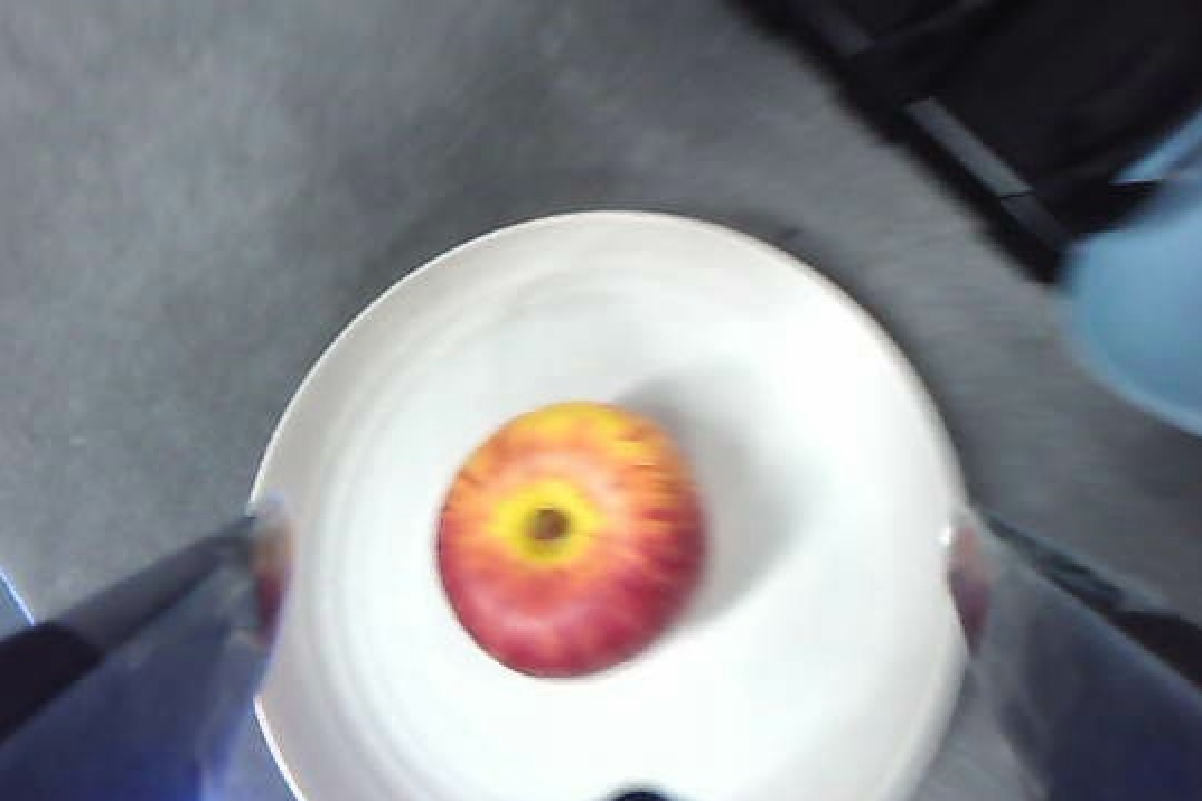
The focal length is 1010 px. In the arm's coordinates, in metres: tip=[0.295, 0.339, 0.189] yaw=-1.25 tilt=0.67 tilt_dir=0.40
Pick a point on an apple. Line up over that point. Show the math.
Apple: pixel (569, 535)
Spot straight below the gripper: (646, 579)
Offset right in the picture ≈ -0.019 m
Offset up in the picture ≈ 0.010 m
Picture right, in the arm's axes = (cos(yaw), sin(yaw)) = (cos(-1.25), sin(-1.25)) = (0.315, -0.949)
Picture up, in the arm's axes = (-sin(yaw), cos(yaw)) = (0.949, 0.315)
Move = offset right · picture right + offset up · picture up = -0.019 · (0.315, -0.949) + 0.010 · (0.949, 0.315) = (0.004, 0.021) m
New position = tip + move = (0.295, 0.339) + (0.004, 0.021) = (0.299, 0.360) m
Distance to move = √(0.004² + 0.021²) = 0.021 m
Lined up already (within 0.02 m)? 0.021 ≥ 0.02, so no
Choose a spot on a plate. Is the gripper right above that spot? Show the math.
Plate: pixel (786, 383)
Spot straight below the gripper: (646, 579)
Offset right in the picture ≈ 0.040 m
Offset up in the picture ≈ 0.060 m
Picture right, in the arm's axes = (cos(yaw), sin(yaw)) = (cos(-1.25), sin(-1.25)) = (0.315, -0.949)
Picture up, in the arm's axes = (-sin(yaw), cos(yaw)) = (0.949, 0.315)
Move = offset right · picture right + offset up · picture up = 0.040 · (0.315, -0.949) + 0.060 · (0.949, 0.315) = (0.070, -0.019) m
New position = tip + move = (0.295, 0.339) + (0.070, -0.019) = (0.365, 0.320) m
Distance to move = √(0.070² + (-0.019)²) = 0.073 m
Lined up (within 0.02 m)? 0.073 ≥ 0.02, so no
